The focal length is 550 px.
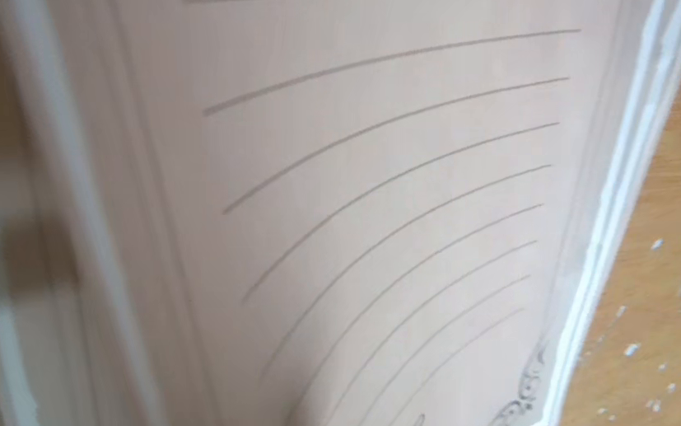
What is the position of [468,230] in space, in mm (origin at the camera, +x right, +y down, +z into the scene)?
(34, 5, 149)

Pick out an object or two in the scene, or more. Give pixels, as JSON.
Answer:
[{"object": "top sheet", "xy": [373, 75]}]

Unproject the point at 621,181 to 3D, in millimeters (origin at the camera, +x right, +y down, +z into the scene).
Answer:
(92, -9, 185)

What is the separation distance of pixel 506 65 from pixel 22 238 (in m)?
0.11

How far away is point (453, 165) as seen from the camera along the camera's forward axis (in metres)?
0.13

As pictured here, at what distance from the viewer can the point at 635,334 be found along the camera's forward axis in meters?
0.24

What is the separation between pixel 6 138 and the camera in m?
0.09

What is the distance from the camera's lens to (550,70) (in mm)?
143

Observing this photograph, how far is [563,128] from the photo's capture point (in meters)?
0.16

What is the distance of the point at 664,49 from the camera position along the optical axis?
0.17 meters

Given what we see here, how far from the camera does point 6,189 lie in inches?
3.61

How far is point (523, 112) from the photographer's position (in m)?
0.14
